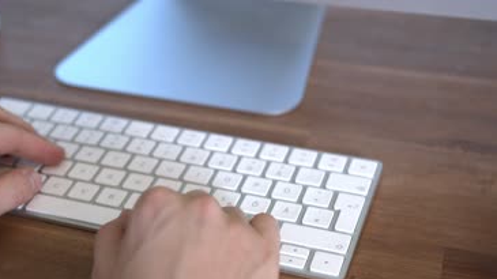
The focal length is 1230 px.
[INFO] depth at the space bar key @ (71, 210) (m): 0.845
